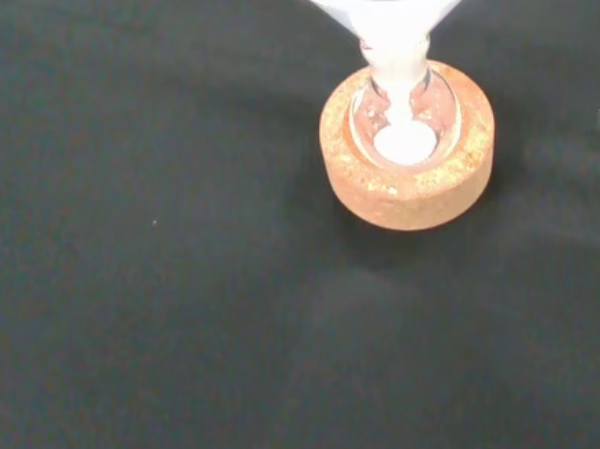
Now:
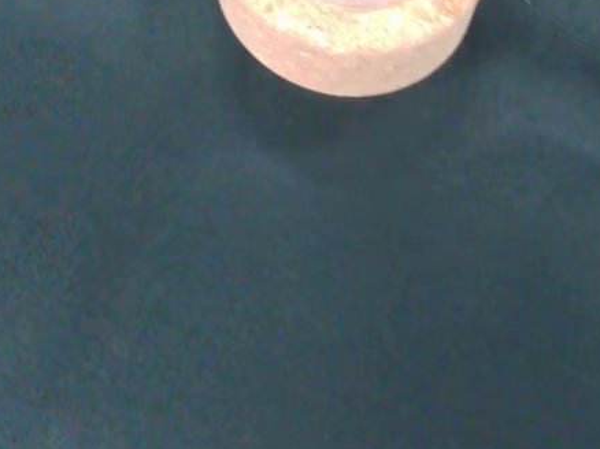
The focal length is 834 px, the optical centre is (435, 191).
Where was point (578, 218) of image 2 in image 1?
[581, 283]
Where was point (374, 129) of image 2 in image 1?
[438, 246]
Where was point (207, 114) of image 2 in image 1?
[333, 253]
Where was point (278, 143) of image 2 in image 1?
[379, 264]
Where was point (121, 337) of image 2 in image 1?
[297, 393]
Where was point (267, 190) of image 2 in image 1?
[375, 293]
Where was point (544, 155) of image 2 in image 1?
[552, 246]
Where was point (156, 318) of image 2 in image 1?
[317, 379]
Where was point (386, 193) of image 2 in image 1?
[451, 285]
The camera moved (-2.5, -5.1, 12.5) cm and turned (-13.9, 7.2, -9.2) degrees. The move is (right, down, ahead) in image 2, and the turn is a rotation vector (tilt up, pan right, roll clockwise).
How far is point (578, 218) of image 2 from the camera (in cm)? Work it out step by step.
Same point in image 1: (581, 283)
Lens distortion: small
Corrected for the turn = (581, 283) rotated by (13.9, -7.2, 9.2) degrees = (475, 94)
Shift in y = 94 − 218 = -124 px
Pixels from centre = 94 − 191 = -97 px
Depth = (focal length × move down − pixels from centre × move ahead) ÷ shift = (834 × (-5.1) − (-97) × 12.5) ÷ (-124) = (-4253.4 − (-1212.5)) ÷ (-124) = -3040.9 ÷ (-124) = 24.5 cm
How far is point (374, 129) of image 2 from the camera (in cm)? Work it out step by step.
Same point in image 1: (438, 246)
Lens distortion: small
Corrected for the turn = (438, 246) rotated by (13.9, -7.2, 9.2) degrees = (339, 33)
Shift in y = 33 − 129 = -96 px
Pixels from centre = 33 − 191 = -158 px
Depth = (focal length × move down − pixels from centre × move ahead) ÷ shift = (834 × (-5.1) − (-158) × 12.5) ÷ (-96) = (-4253.4 − (-1975)) ÷ (-96) = -2278.4 ÷ (-96) = 23.7 cm
